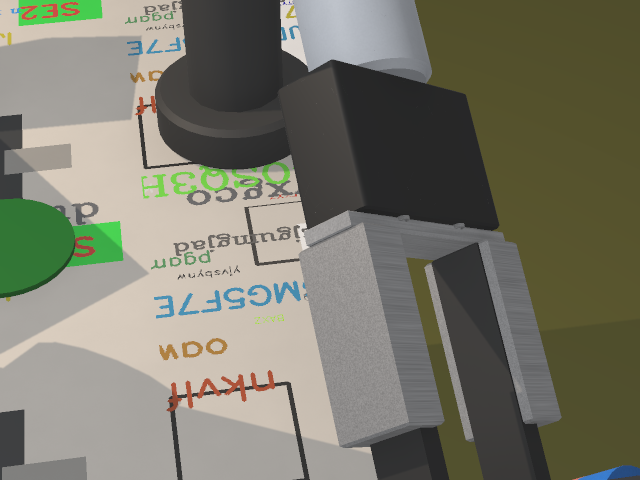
In camera coordinates, the point at 59,249 has a depth of 93 centimeters.
Seen from the camera, the point at 171,22 lies at a depth of 114 centimeters.
The distance from the camera to the point at 445,434 is 163 centimeters.
Comparing the point at 611,184 and the point at 427,417, the smaller distance from the camera belongs to the point at 427,417.
Going straight from the point at 445,434 to the point at 171,22 covers 68 centimeters.
